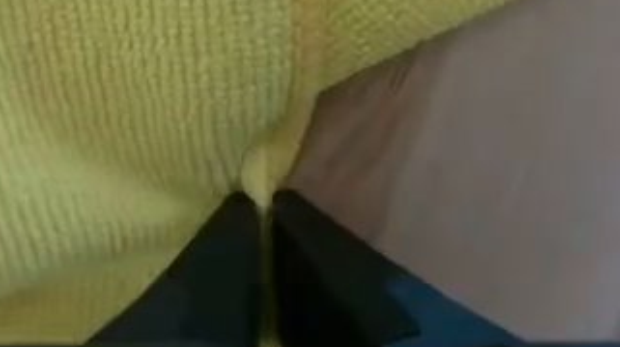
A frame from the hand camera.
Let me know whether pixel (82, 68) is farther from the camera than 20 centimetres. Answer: No
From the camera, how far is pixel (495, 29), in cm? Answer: Its depth is about 10.0 centimetres.
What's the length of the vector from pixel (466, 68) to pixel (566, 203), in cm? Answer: My estimate is 2.6 centimetres.
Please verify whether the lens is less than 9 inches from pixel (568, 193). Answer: Yes
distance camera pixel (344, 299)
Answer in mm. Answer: It's roughly 71 millimetres from the lens.
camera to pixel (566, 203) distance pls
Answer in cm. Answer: About 10.4 centimetres from the camera.
